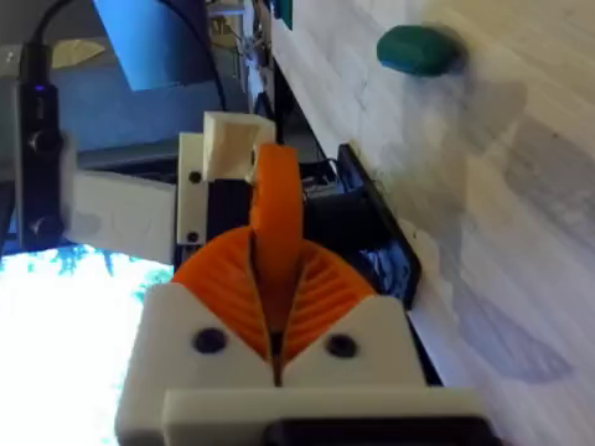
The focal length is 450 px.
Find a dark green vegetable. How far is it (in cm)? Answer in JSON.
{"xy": [418, 50], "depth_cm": 29.6}
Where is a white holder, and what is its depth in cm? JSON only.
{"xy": [228, 143], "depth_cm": 27.5}
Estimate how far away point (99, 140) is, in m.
3.890
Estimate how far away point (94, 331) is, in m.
2.367
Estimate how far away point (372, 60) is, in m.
0.433
